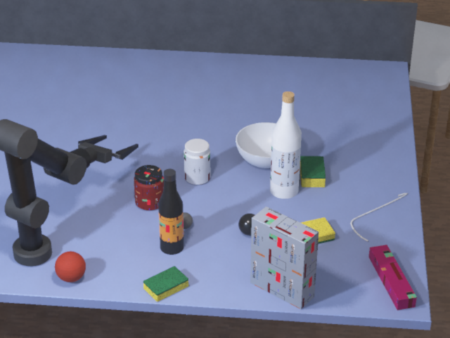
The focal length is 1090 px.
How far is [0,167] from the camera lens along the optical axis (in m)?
2.99

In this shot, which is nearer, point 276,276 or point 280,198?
point 276,276

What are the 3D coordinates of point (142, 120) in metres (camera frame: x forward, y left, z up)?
(3.187, 0.242, 0.143)

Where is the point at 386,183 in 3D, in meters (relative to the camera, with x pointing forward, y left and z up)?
(2.939, -0.436, -0.039)

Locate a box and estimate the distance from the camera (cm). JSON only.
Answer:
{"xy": [392, 277], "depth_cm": 258.0}

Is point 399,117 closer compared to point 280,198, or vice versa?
point 280,198

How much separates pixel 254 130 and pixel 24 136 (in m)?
0.81

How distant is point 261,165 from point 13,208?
711 mm

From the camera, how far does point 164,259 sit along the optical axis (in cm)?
268.2

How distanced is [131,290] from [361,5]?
128.2cm

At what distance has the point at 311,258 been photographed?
2.48 m

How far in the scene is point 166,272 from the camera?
2602 mm

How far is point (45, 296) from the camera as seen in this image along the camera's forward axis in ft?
8.44

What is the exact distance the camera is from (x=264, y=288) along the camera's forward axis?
2.59m

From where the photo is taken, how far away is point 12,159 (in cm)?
248.2

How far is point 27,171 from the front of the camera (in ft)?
8.26

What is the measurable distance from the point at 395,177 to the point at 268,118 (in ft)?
1.46
